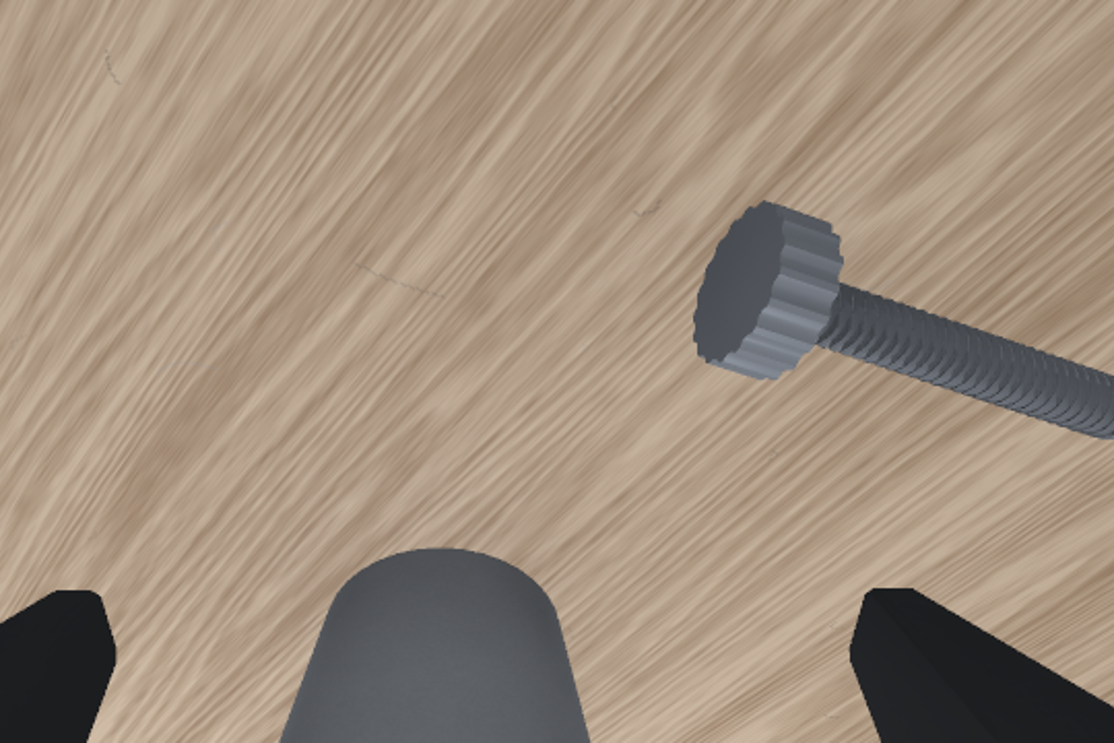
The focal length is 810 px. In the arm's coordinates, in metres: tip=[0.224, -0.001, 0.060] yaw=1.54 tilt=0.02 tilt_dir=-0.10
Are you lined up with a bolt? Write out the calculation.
Bolt: pixel (793, 294)
Going straight down, the gripper lands at: (481, 325)
Offset right in the image ≈ 0.047 m
Offset up in the image ≈ 0.018 m
Image right, in the arm's axes = (cos(yaw), sin(yaw)) = (cos(1.54), sin(1.54)) = (0.031, 1.000)
Image up, in the arm's axes = (-sin(yaw), cos(yaw)) = (-1.000, 0.031)
Move = offset right · image right + offset up · image up = 0.047 · (0.031, 1.000) + 0.018 · (-1.000, 0.031) = (-0.017, 0.048) m
New position = tip + move = (0.224, -0.001) + (-0.017, 0.048) = (0.207, 0.047) m
Distance to move = √((-0.017)² + 0.048²) = 0.051 m
Lined up (within 0.02 m)? 0.051 ≥ 0.02, so no
